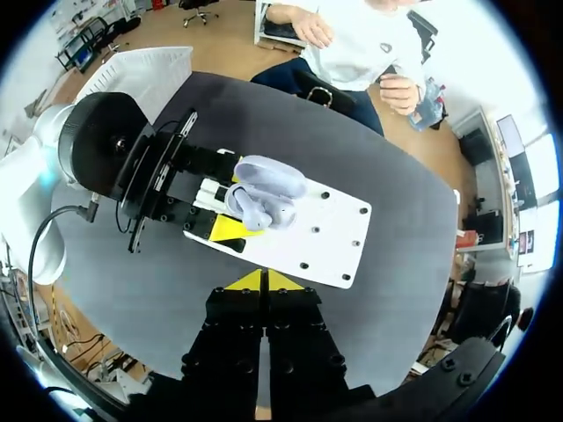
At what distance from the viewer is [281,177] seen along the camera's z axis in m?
0.114

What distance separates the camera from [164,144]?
126mm

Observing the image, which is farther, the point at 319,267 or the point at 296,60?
the point at 296,60

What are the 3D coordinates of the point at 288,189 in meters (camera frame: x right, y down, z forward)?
(0.011, -0.010, 0.119)

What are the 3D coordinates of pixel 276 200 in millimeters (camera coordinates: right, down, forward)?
(4, -3, 120)

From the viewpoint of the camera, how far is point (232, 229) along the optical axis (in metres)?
0.128

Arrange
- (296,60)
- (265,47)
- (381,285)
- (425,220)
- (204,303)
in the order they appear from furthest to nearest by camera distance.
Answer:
1. (265,47)
2. (296,60)
3. (425,220)
4. (381,285)
5. (204,303)

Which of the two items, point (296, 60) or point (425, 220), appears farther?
point (296, 60)

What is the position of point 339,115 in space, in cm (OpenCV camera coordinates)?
(15.3, -19.8, 35.9)

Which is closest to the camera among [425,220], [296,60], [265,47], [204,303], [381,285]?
[204,303]

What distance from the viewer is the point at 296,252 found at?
11.27 inches

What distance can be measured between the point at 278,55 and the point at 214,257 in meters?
1.878

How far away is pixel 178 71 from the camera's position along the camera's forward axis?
0.957 ft

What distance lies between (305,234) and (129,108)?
0.919ft

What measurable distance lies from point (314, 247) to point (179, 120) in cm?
35.6

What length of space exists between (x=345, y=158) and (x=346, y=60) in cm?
48.3

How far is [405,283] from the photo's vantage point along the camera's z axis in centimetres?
29.8

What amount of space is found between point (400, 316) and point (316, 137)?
43.4 cm

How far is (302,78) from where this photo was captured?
0.654 m

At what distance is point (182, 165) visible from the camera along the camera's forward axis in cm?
13.9

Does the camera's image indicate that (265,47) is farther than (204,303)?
Yes

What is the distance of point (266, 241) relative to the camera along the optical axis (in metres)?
0.285

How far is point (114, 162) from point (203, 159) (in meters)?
0.070
